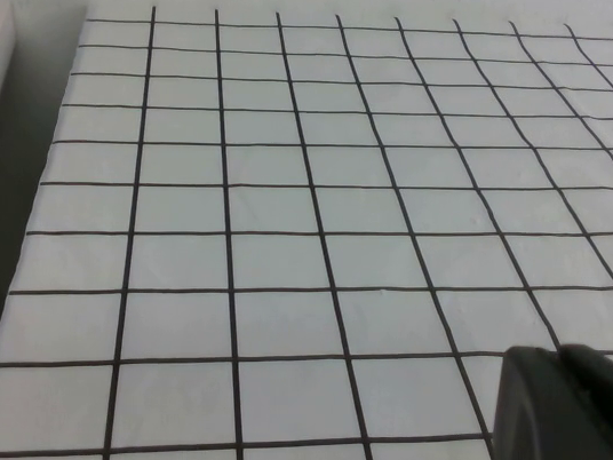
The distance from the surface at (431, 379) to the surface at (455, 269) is 0.072 m.
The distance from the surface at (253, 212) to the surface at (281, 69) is 0.163 m.
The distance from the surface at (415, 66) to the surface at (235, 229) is 0.234 m.
